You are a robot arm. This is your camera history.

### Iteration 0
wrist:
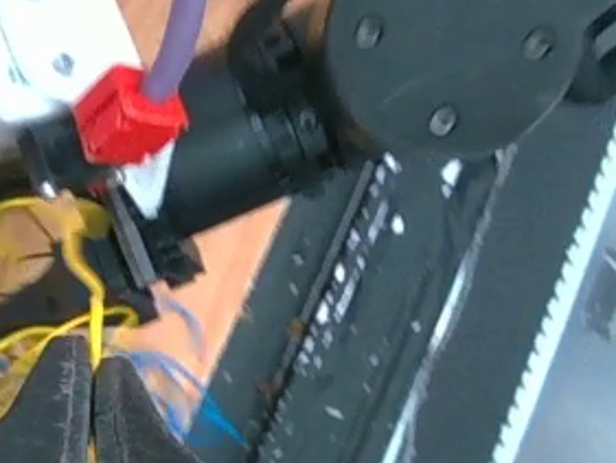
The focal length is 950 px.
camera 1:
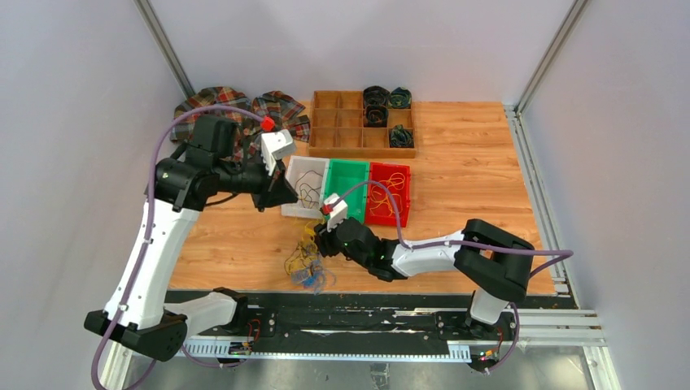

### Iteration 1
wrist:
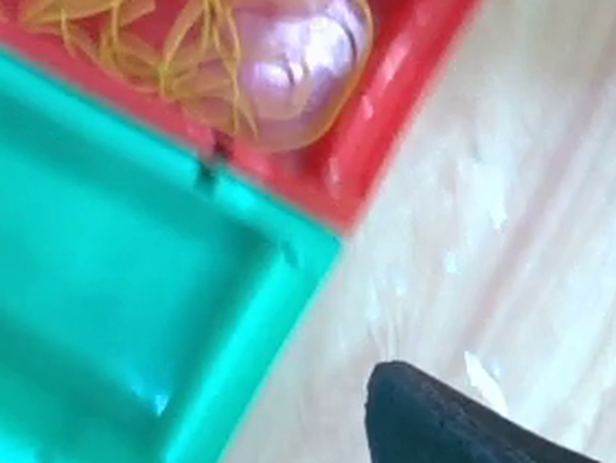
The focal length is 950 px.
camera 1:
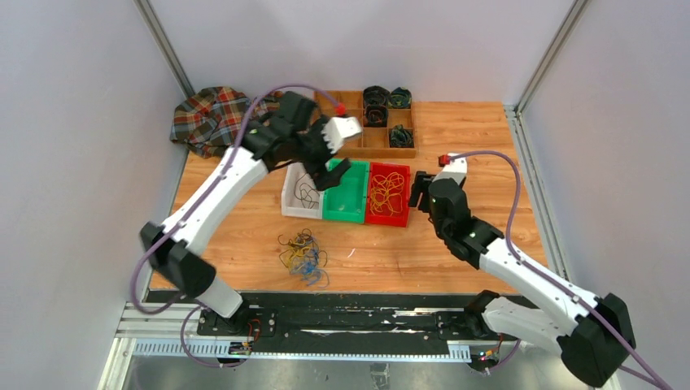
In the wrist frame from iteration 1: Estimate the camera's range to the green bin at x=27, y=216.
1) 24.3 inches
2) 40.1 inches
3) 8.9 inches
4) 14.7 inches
4)
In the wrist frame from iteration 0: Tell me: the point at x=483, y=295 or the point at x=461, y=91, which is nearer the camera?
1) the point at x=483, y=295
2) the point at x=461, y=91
2)
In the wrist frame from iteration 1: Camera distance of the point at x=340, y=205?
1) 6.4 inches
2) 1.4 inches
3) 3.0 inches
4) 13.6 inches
4)
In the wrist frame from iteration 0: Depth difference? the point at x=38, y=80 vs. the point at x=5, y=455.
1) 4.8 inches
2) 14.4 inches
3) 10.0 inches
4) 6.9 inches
1)
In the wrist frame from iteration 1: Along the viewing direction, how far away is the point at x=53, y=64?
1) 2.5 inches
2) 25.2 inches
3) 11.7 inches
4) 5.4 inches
3)
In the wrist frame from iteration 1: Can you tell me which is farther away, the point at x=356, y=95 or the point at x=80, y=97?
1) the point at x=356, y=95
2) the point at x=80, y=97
1)
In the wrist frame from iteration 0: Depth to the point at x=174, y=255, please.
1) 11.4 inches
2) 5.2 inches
1)
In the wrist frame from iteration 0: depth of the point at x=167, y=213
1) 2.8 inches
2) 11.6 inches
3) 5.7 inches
2)
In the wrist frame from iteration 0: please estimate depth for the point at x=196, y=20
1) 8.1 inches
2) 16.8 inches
1)
